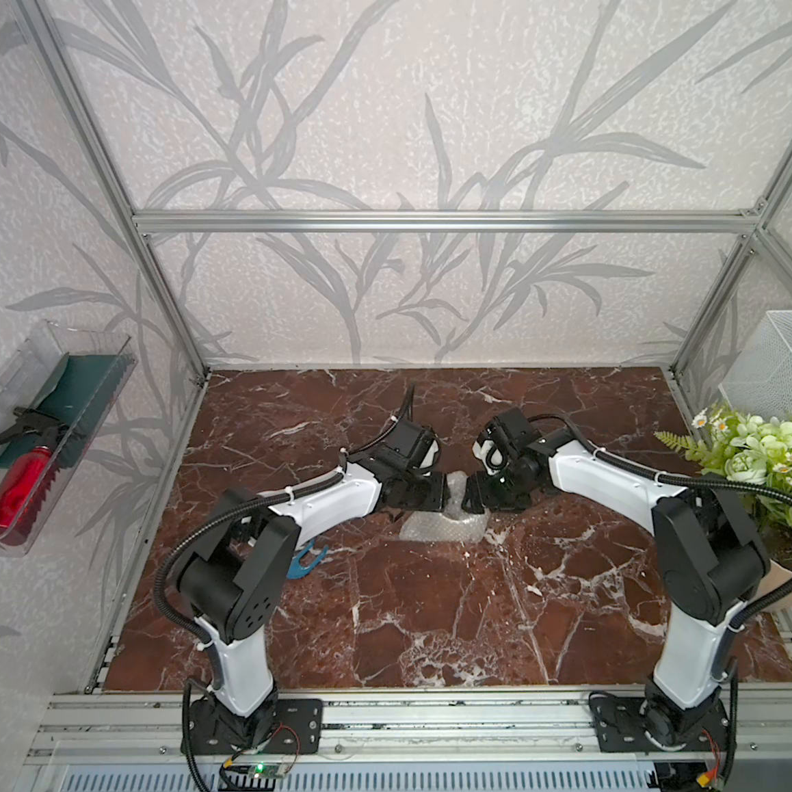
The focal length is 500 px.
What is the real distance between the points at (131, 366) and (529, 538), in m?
0.746
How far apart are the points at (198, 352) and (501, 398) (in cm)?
73.4
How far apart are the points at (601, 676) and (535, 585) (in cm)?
16.8
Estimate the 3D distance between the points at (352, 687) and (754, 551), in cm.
60.1
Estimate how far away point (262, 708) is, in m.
0.651
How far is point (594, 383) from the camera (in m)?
1.203
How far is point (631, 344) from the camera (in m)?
1.234
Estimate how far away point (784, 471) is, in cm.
65.9
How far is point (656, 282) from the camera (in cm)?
109.9
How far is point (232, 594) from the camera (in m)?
0.484
